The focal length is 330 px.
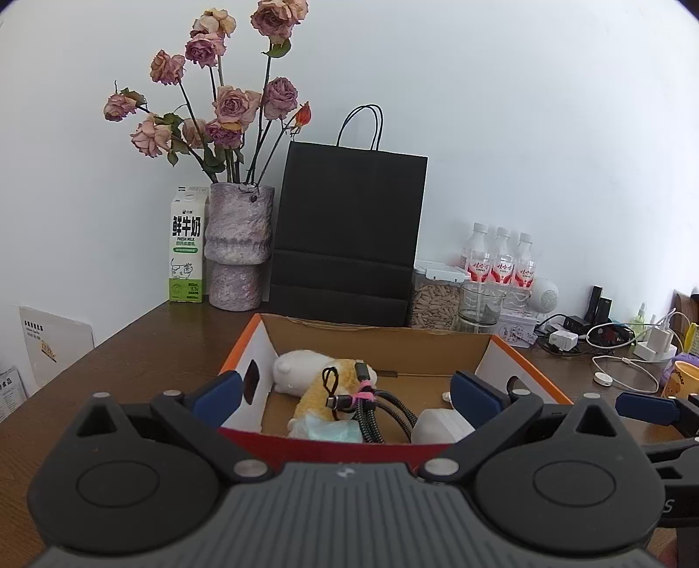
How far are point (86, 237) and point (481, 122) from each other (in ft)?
3.42

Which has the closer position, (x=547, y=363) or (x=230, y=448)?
(x=230, y=448)

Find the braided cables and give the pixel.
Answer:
[371,409]

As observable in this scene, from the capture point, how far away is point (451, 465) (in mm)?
60

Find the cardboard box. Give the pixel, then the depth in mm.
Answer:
[396, 345], 431 mm

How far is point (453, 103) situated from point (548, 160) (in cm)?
27.6

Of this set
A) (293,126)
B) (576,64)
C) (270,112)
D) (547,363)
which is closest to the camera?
(293,126)

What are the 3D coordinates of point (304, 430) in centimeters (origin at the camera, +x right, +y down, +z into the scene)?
(-3.1, 10.1, 22.3)

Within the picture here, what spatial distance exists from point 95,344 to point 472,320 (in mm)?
995

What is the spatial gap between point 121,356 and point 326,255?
38.3cm

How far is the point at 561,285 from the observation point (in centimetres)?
71.9

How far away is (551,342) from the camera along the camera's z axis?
2.019ft

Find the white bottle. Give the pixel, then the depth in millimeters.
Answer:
[439,426], 252 millimeters

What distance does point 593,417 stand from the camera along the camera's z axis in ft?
0.24

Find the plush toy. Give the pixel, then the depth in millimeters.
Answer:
(317, 383), 306 millimeters

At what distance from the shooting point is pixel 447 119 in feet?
2.05

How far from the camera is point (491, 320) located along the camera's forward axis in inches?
22.01

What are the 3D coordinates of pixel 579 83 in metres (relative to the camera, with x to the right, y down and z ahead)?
(0.634, -0.572, 0.582)

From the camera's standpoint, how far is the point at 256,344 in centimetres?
36.1

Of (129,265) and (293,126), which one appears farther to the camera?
(129,265)

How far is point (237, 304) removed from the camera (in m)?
0.61
